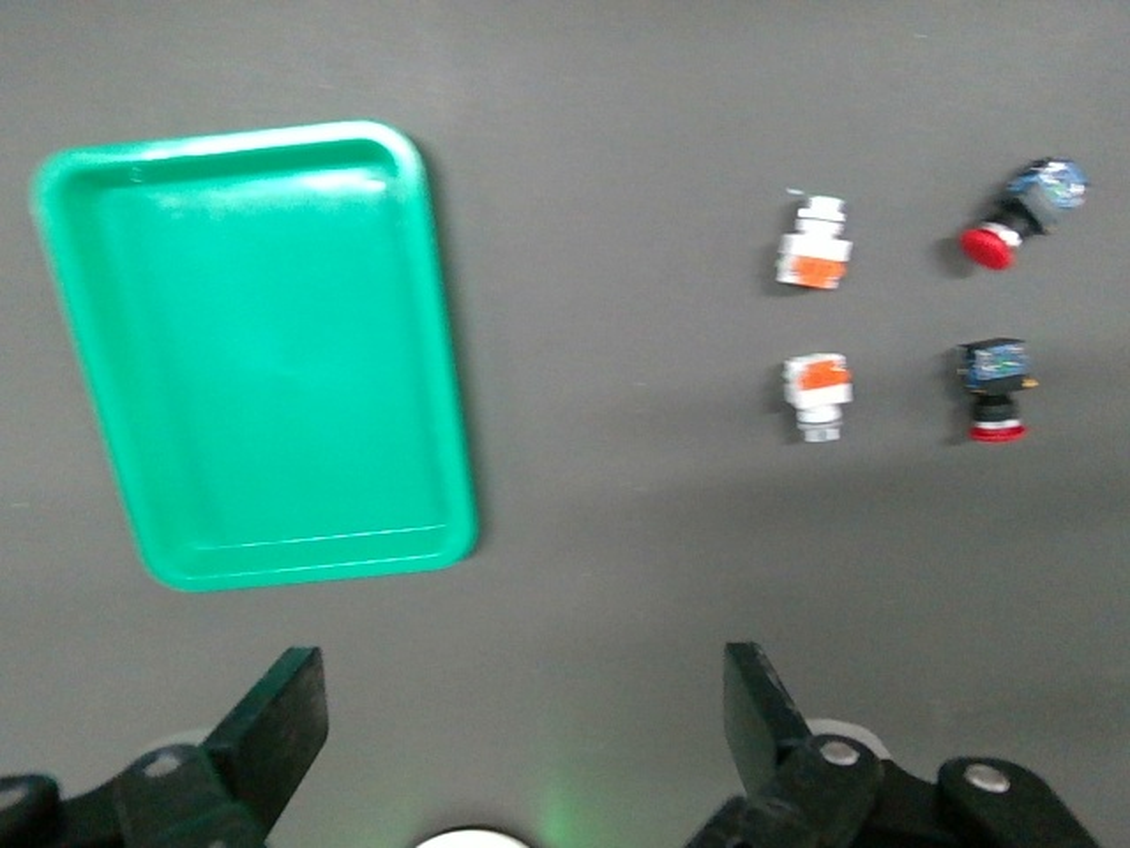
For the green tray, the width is 26.9 cm.
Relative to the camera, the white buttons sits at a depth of 48.2 cm.
